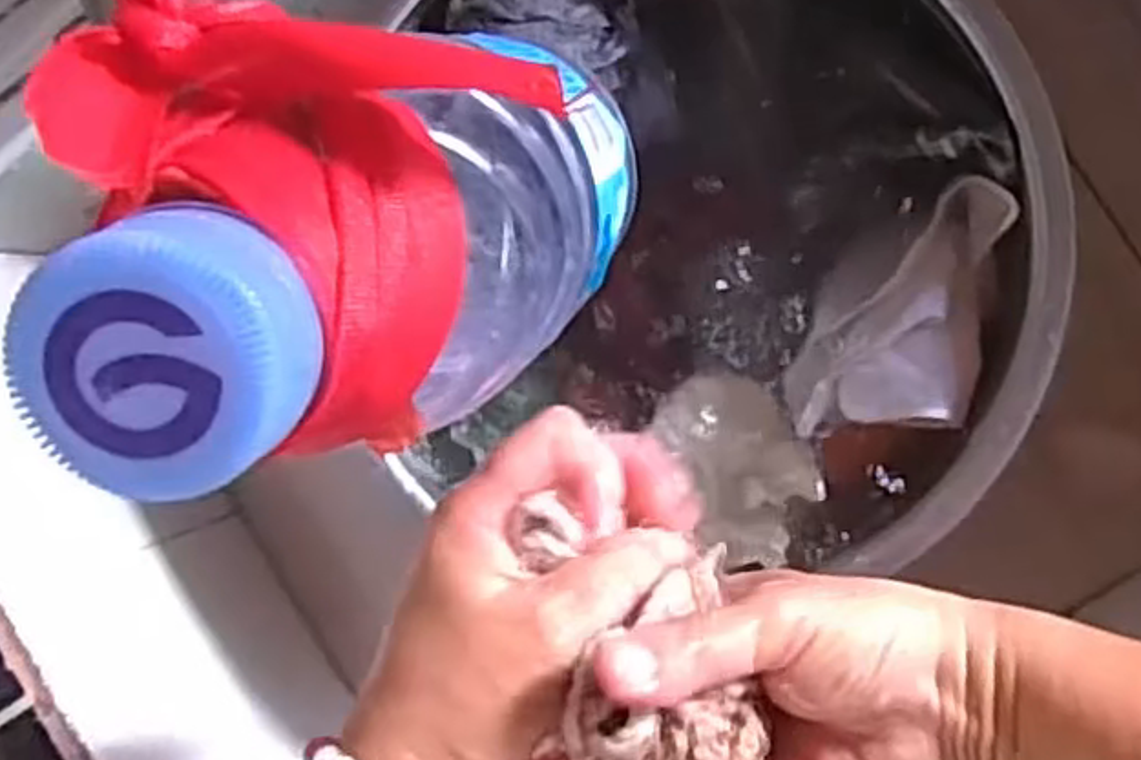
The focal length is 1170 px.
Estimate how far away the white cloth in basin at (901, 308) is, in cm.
52.8
